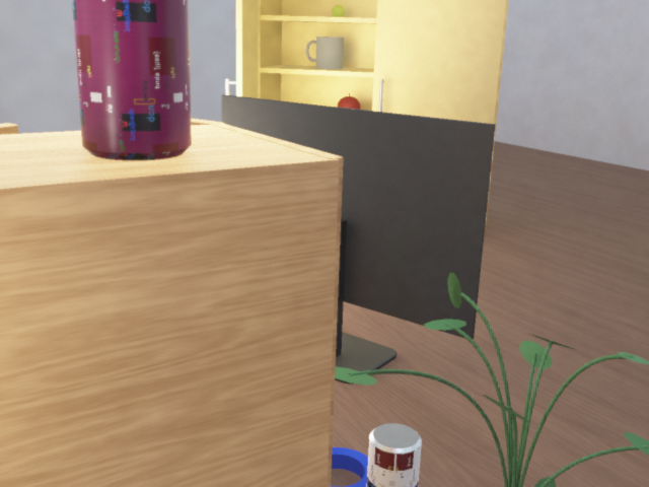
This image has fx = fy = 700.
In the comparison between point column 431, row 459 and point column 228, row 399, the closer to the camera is point column 228, row 399.
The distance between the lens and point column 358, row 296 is 131.2 centimetres.
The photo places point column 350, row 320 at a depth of 155.5 centimetres.
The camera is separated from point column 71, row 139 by 53.9 centimetres.
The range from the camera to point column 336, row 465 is 102.4 centimetres.
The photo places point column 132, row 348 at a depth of 44.1 centimetres.
